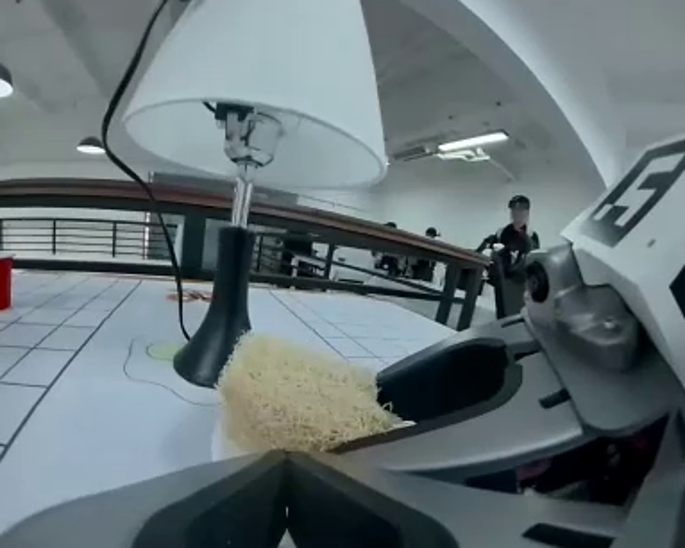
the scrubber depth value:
9.9 centimetres
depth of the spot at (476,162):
432.4 centimetres
